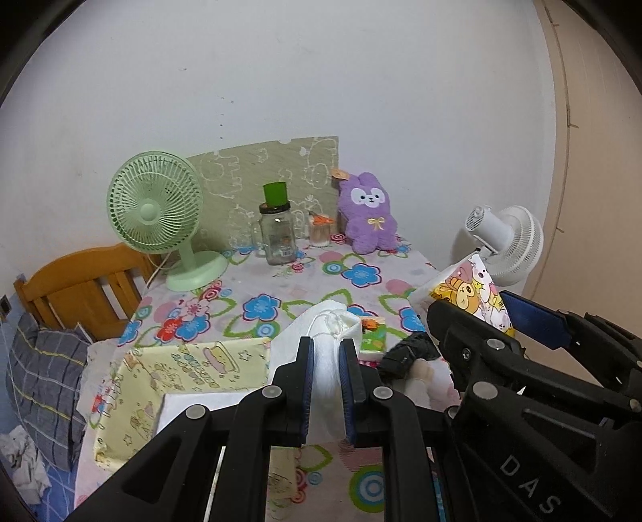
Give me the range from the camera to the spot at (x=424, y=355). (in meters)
About 0.300 meters
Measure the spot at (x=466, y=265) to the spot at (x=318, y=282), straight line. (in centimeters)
About 39.1 centimeters
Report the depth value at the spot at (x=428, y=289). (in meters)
About 0.111 meters
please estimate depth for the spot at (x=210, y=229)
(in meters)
About 0.622 meters
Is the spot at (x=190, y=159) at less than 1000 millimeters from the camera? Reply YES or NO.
YES
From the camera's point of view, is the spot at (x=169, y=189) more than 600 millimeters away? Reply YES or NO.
NO
